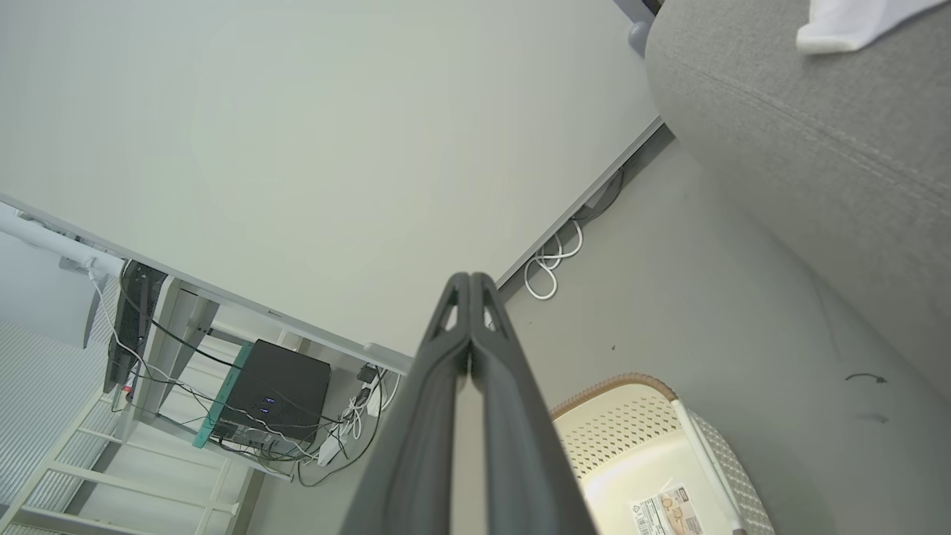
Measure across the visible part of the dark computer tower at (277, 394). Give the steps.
Actual span ~ 55.0 cm
Opposite edges: (258, 447), (293, 351)
Span in the image = sqrt((293 - 258)**2 + (447 - 351)**2) = 102 px
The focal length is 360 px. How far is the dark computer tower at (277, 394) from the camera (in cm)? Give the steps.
Distance = focal length * actual span / span in the image = 360 * 55.0 / 102 = 194.1 cm
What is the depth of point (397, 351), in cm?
106.3
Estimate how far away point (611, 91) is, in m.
0.665
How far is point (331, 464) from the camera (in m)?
1.517
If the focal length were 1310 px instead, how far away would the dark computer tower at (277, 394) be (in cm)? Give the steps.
Distance = focal length * actual span / span in the image = 1310 * 55.0 / 102 = 706.4 cm
